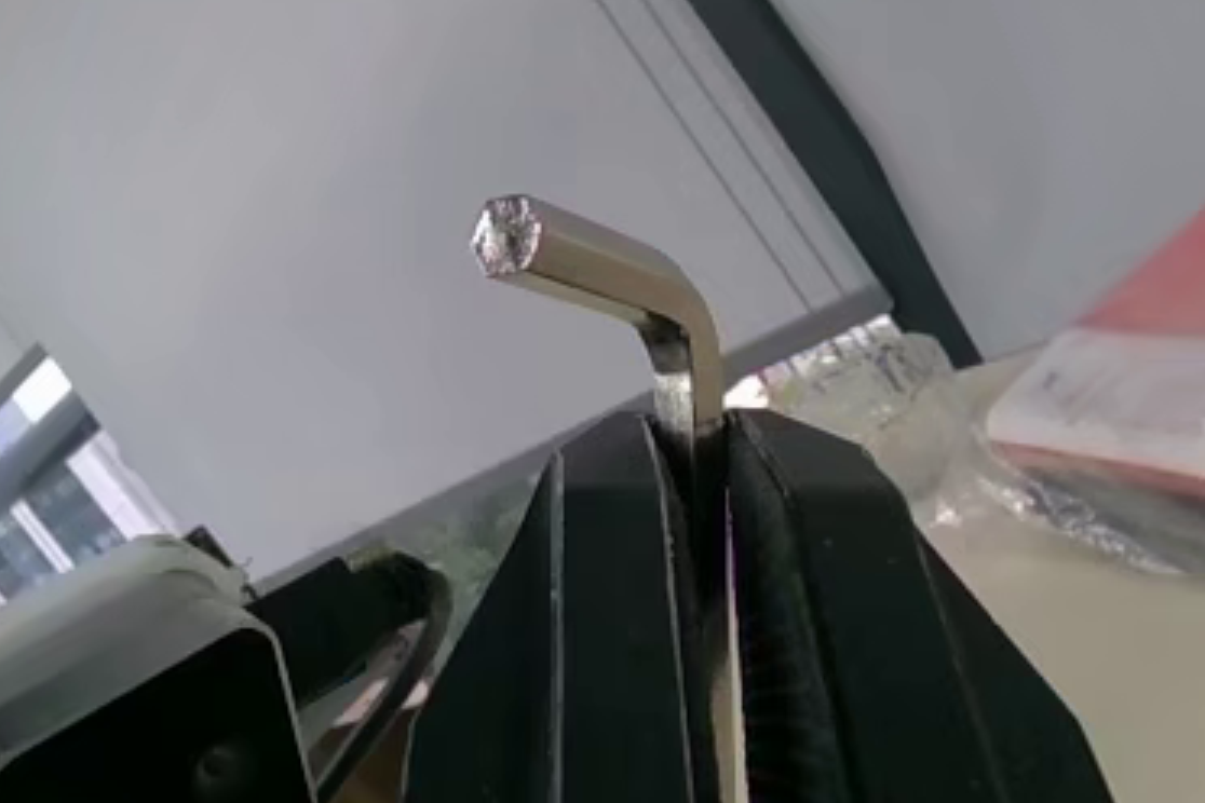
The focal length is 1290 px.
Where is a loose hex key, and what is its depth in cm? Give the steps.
Location: (623, 273)
Endpoints: (493, 198), (725, 386)
Apparent size = sqrt((725 - 493)^2 + (386 - 198)^2) = 299 px
Actual size: about 2.2 cm
Distance = focal length * actual size / apparent size = 1290 * 2.2 / 299 = 9.5 cm
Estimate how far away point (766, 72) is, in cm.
103.0
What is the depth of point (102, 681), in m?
0.148
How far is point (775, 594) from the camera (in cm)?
7.4
